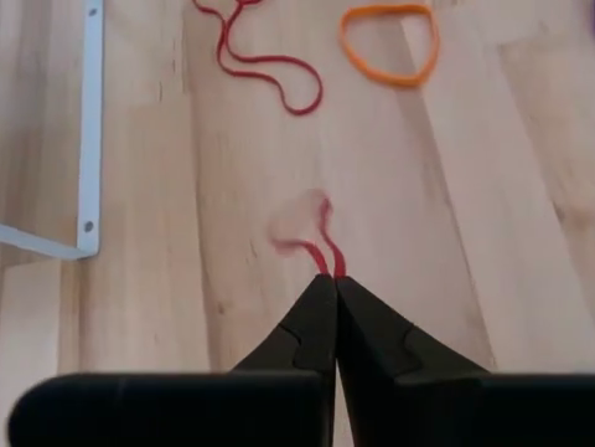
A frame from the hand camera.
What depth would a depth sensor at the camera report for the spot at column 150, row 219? About 24.0 cm.
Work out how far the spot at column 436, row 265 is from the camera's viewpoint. About 19.7 cm.
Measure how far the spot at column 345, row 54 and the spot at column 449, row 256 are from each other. About 13.5 cm.
